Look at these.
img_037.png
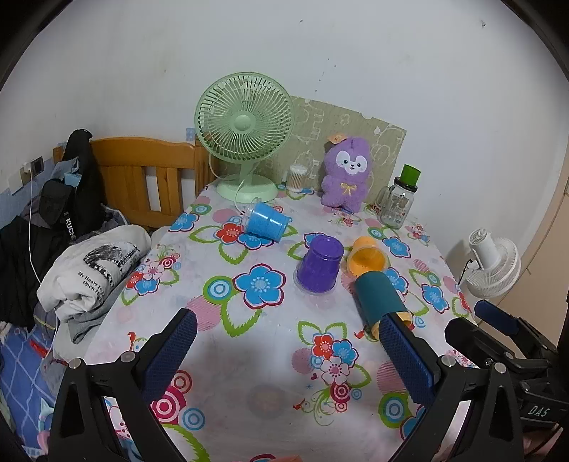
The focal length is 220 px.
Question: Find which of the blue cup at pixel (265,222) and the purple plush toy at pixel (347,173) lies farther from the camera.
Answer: purple plush toy

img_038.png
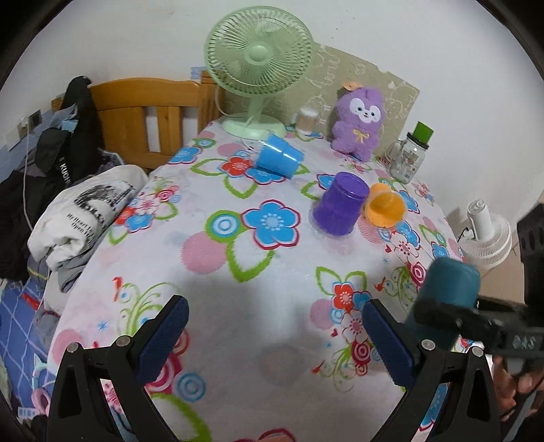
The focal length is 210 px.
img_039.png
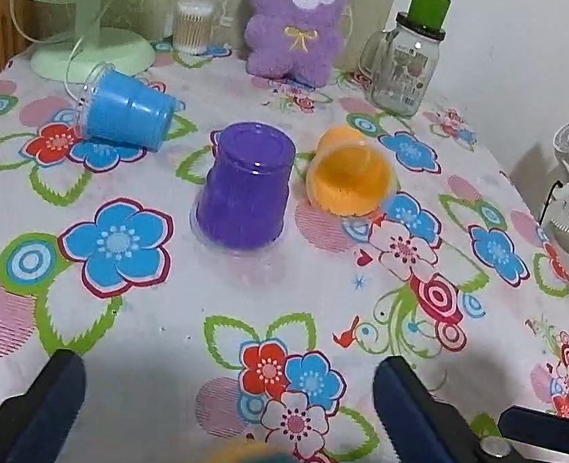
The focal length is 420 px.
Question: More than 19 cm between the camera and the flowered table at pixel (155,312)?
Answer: Yes.

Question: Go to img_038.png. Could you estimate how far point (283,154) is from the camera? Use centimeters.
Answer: 34.1

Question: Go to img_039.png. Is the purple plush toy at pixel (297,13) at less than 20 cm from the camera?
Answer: No.

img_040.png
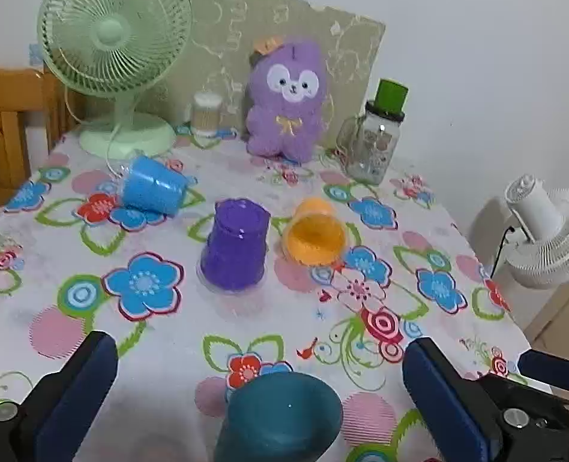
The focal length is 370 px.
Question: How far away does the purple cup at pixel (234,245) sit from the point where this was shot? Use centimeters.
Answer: 34.7

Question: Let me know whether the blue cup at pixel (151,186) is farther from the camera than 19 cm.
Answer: Yes.

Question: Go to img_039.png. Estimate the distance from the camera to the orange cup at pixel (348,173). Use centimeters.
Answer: 38.1

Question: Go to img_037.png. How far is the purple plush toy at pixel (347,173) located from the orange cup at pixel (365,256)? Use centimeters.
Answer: 26.6

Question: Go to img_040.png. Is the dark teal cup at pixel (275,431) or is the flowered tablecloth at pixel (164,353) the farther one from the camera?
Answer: flowered tablecloth

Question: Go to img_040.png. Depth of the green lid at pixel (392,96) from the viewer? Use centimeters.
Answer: 57.7

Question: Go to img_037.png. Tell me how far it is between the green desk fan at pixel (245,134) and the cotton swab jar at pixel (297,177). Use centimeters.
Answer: 25.4

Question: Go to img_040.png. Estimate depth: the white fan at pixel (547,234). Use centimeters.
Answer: 72.5

